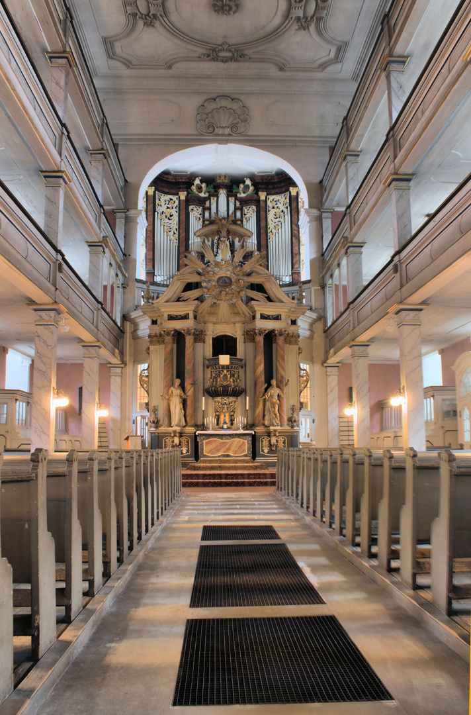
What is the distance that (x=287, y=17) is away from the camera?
1498 centimetres

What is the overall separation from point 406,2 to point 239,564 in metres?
10.7

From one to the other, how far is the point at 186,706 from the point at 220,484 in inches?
404

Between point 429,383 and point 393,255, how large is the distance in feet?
32.9

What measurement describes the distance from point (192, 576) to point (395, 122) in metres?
9.64

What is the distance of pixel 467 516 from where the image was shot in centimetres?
298

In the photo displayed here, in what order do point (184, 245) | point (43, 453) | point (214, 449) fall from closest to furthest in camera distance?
point (43, 453), point (214, 449), point (184, 245)

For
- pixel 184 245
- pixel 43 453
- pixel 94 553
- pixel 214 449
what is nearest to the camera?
pixel 43 453

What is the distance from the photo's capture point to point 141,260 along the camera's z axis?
1905cm

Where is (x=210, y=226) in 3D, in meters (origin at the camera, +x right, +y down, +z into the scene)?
(-0.79, -4.05, 16.19)

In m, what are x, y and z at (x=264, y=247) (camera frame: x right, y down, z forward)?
(1.06, -4.07, 19.39)

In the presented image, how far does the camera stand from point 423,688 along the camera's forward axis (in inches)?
89.9

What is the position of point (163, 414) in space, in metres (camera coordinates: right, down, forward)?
(-2.07, 1.63, 14.98)

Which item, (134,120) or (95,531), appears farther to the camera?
(134,120)

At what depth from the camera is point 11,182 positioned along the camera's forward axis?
12.5 m

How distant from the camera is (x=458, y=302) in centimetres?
1123

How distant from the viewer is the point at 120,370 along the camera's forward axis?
1731 cm

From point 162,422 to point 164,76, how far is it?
11.2 meters

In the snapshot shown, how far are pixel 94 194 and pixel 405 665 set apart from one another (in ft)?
43.8

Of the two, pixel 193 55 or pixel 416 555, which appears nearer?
pixel 416 555

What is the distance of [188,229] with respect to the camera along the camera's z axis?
64.5ft

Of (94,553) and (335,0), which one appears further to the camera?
(335,0)

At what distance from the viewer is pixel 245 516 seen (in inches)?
282
